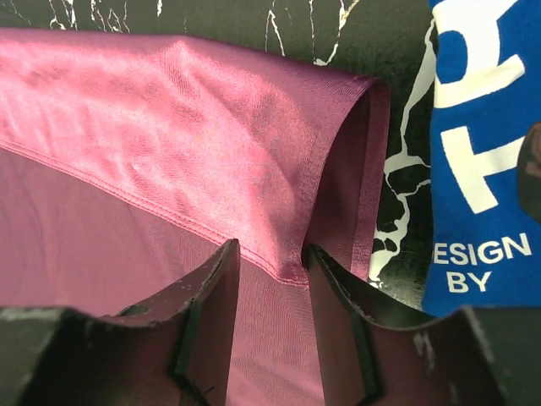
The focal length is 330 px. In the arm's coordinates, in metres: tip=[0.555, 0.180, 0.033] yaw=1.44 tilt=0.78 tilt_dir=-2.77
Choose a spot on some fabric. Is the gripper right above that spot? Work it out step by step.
Fabric: pixel (150, 150)
Spot straight below the gripper: (277, 244)
Error right in the image ≈ -0.082 m
Error up in the image ≈ 0.044 m
Image right, in the arm's axes = (cos(yaw), sin(yaw)) = (cos(1.44), sin(1.44)) = (0.130, 0.991)
Image up, in the arm's axes = (-sin(yaw), cos(yaw)) = (-0.991, 0.130)
Move = error right × image right + error up × image up = -0.082 × (0.130, 0.991) + 0.044 × (-0.991, 0.130) = (-0.054, -0.076) m
New position = tip + move = (0.555, 0.180) + (-0.054, -0.076) = (0.501, 0.104) m
Length of the move = √((-0.054)² + (-0.076)²) = 0.093 m
Lined up (within 0.02 m)? 0.093 ≥ 0.02, so no
